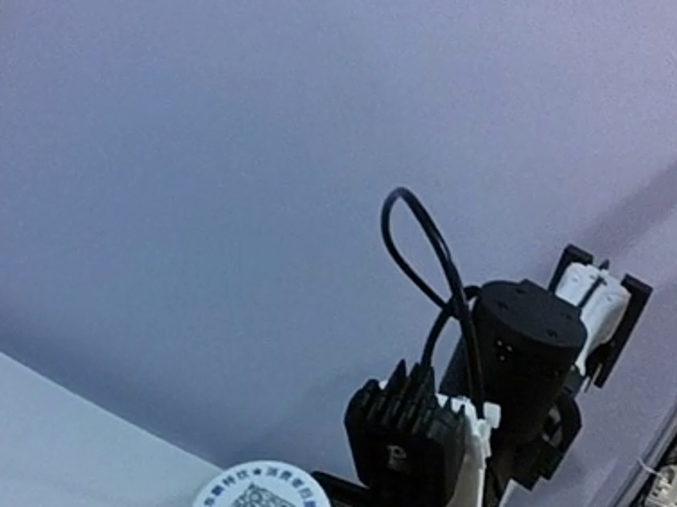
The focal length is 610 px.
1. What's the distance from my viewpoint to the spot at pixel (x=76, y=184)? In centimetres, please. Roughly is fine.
72
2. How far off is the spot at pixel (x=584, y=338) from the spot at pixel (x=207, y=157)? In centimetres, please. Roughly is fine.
52
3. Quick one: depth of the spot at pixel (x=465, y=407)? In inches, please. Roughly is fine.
8
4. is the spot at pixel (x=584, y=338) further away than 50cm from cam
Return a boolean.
false
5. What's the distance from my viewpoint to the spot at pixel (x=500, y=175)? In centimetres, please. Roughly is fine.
65
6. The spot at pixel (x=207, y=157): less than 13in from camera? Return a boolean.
false
